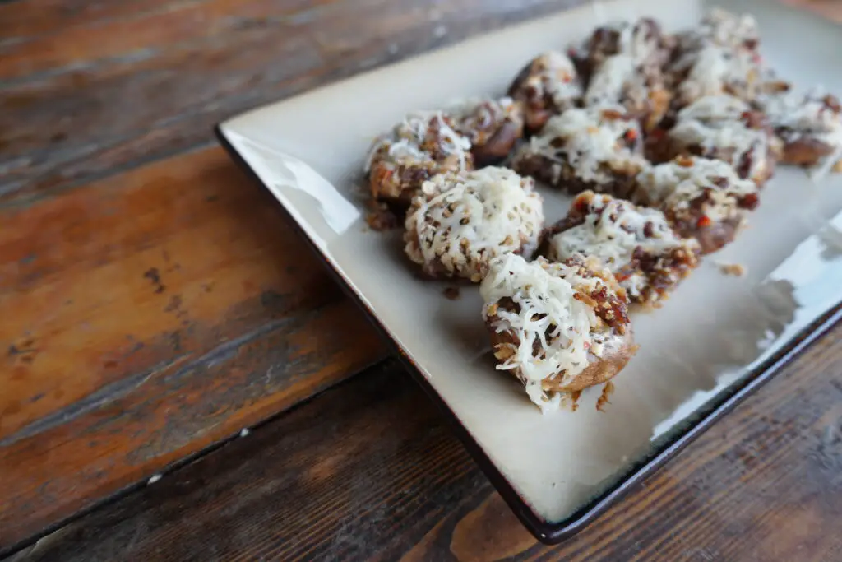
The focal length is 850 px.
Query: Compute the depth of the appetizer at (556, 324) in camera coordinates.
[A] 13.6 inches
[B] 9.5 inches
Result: B
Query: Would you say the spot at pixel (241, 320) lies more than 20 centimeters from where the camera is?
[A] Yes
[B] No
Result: A
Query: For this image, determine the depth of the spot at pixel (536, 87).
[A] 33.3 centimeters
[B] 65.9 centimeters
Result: A
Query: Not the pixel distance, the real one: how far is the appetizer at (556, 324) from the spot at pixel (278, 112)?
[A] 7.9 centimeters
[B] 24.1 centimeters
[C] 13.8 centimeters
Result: C
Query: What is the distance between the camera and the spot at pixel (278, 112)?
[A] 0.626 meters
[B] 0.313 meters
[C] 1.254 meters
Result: B
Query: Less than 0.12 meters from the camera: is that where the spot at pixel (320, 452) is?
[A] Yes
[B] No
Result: B
